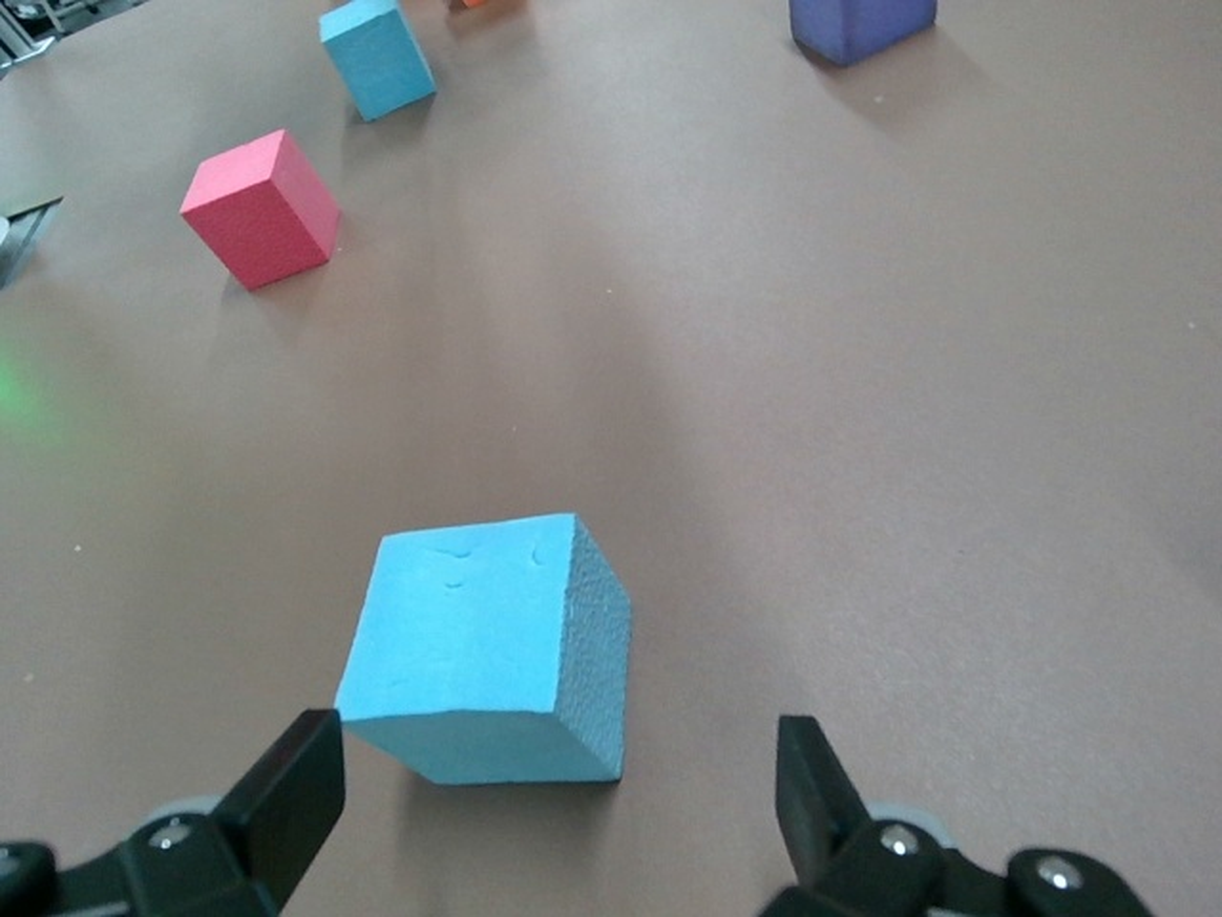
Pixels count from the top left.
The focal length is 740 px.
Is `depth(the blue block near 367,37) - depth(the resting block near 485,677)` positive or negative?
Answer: Positive
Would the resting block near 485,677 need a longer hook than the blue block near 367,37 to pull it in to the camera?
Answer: No
